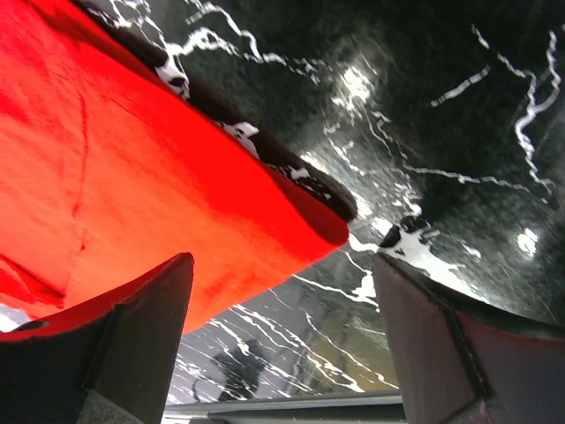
Input: Depth difference? the spot at pixel [357, 410] vs. the spot at pixel [46, 170].
(A) 0.02 meters (B) 0.08 meters (C) 0.04 meters (D) 0.01 meters
Output: B
Input: Depth difference? the spot at pixel [221, 99] vs. the spot at pixel [433, 135].
(A) 0.02 meters (B) 0.08 meters (C) 0.01 meters (D) 0.04 meters
Output: A
Input: Estimate the distance between the camera and the spot at pixel [540, 170].
(A) 0.03 meters (B) 0.10 meters (C) 0.04 meters (D) 0.06 meters
Output: B
Input: Can you tell how far the spot at pixel [57, 209] is from the camera?
(A) 0.24 meters (B) 0.14 meters
Output: A
Input: distance the spot at pixel [357, 410] and the spot at pixel [57, 209]
(A) 0.28 meters (B) 0.59 meters
Output: A
Input: I'd like to know the distance between the spot at pixel [221, 99] and the spot at pixel [133, 389].
(A) 0.10 meters (B) 0.20 meters
Output: A
Input: For this image, determine the depth of the spot at pixel [133, 389].
(A) 0.04 meters (B) 0.09 meters (C) 0.20 meters
Output: B
